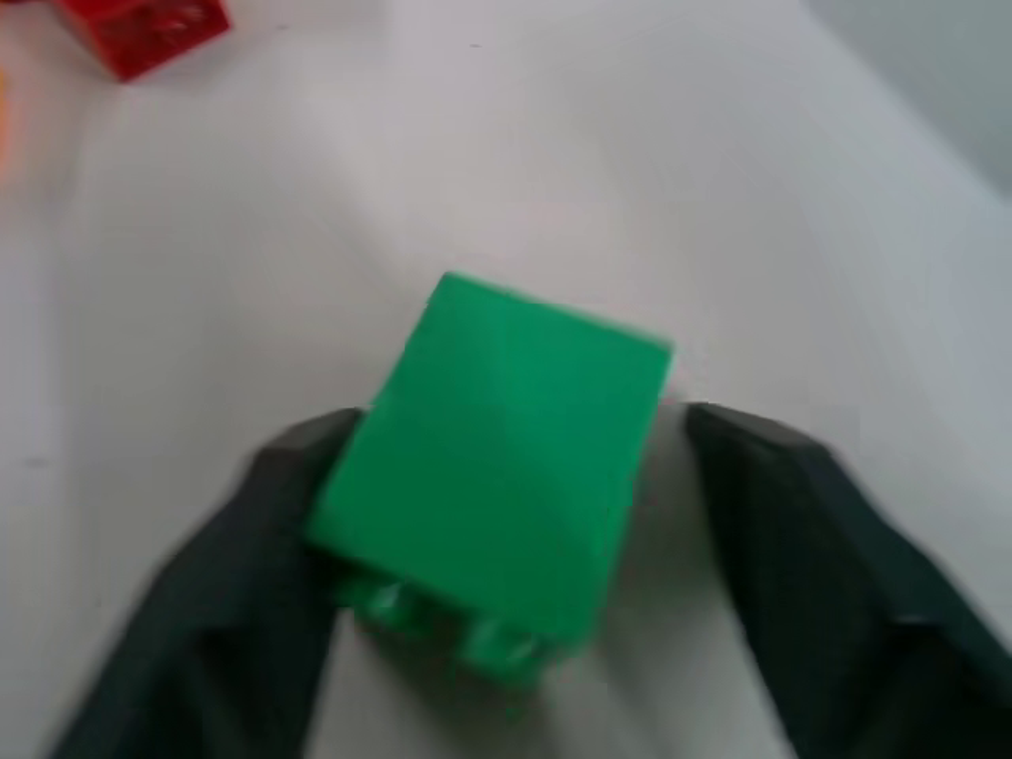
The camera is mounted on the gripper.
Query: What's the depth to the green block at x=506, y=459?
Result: It's about 77 millimetres away.
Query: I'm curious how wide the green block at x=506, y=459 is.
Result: Around 35 millimetres, I'd say.
